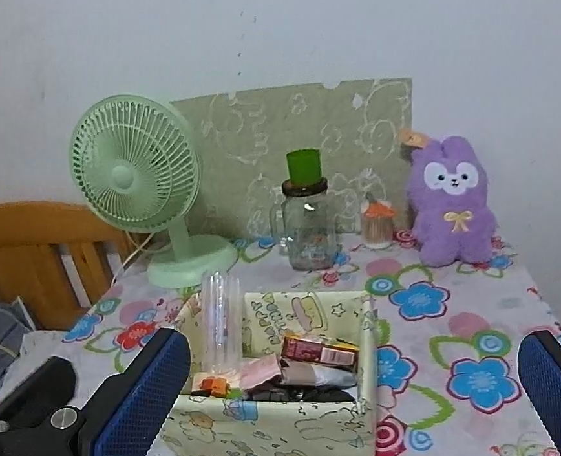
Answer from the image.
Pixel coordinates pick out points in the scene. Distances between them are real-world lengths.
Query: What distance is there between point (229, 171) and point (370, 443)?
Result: 58.5 cm
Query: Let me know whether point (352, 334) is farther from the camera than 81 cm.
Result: No
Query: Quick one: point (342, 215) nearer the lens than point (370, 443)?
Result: No
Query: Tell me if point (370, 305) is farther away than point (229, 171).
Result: No
